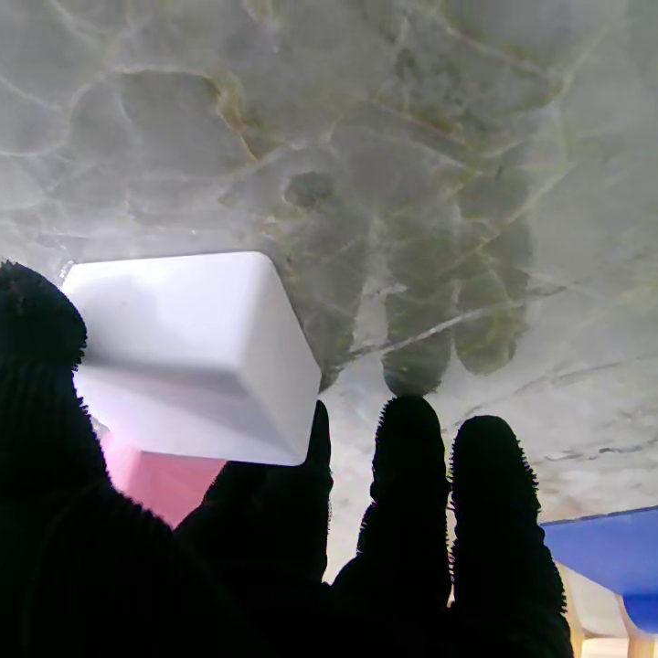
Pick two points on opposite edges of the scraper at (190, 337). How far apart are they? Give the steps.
Real size ≈ 5.0 cm
Edge pixels: (184, 256), (200, 457)
Size in pixels = √((200 - 184)² + (457 - 256)²) = 202 px
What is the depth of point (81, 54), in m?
0.082
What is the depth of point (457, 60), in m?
0.070
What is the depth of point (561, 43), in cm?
6.5
